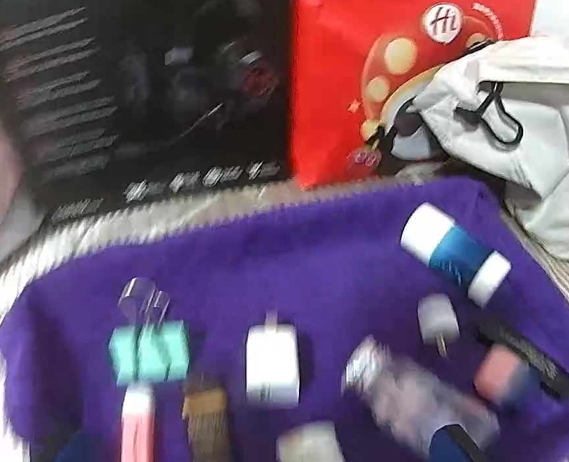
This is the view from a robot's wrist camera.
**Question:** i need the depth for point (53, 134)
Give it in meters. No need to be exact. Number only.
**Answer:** 0.25

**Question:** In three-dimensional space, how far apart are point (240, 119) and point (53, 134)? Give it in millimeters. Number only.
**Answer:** 140

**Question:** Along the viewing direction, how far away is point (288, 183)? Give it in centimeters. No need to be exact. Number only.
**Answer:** 35

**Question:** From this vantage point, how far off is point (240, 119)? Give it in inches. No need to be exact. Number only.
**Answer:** 12

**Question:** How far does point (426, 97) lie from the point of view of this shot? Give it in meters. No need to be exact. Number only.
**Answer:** 0.28

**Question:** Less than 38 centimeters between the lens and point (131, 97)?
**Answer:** Yes

